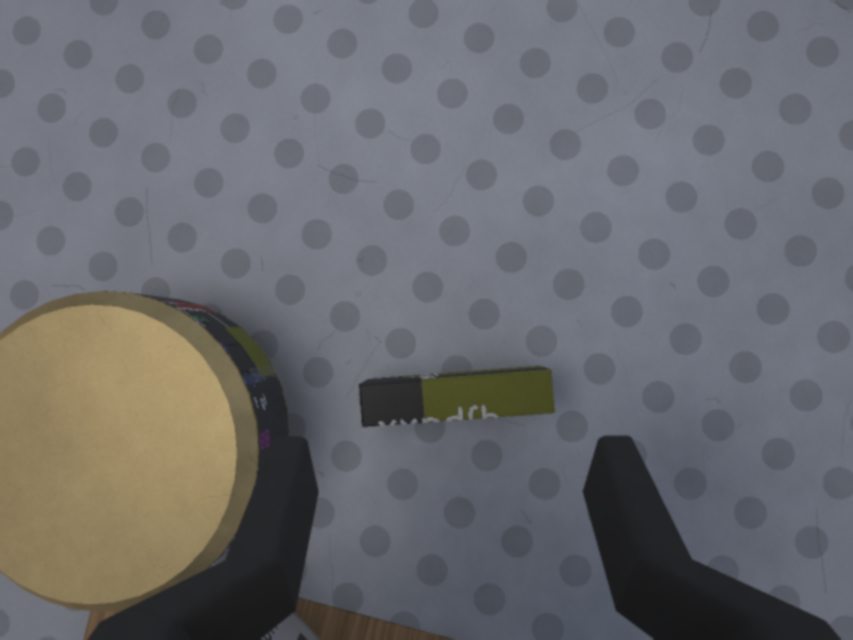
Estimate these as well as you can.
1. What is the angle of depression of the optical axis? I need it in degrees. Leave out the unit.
87
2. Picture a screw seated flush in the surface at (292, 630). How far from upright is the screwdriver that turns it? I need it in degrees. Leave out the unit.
90
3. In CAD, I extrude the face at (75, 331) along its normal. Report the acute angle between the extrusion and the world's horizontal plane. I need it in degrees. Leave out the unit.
90
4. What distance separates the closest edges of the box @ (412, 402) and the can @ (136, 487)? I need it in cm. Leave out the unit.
2.6
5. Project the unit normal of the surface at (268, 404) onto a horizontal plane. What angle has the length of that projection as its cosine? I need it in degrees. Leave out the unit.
0
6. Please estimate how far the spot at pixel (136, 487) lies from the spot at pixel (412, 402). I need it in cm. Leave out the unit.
7.4
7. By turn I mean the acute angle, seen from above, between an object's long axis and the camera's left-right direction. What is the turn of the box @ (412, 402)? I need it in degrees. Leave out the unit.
5
